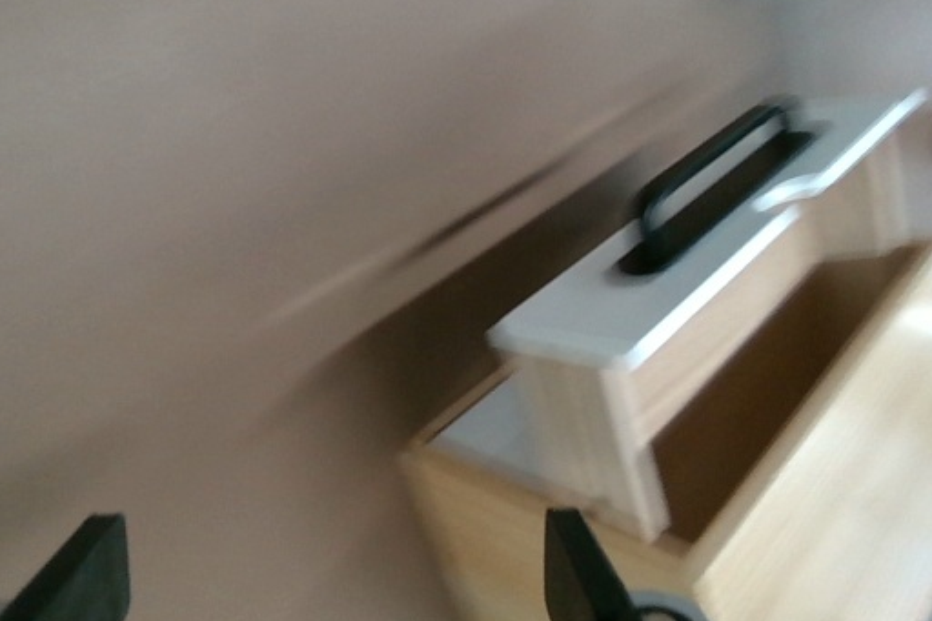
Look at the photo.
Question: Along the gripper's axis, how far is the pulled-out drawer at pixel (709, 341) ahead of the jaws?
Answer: Close to 0.262 m.

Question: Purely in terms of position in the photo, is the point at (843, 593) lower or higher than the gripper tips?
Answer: In the photo, the point at (843, 593) appears lower than the gripper tips.

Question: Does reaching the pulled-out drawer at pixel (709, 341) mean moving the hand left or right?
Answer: That's right.

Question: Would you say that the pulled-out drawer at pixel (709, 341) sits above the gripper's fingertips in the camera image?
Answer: Yes.

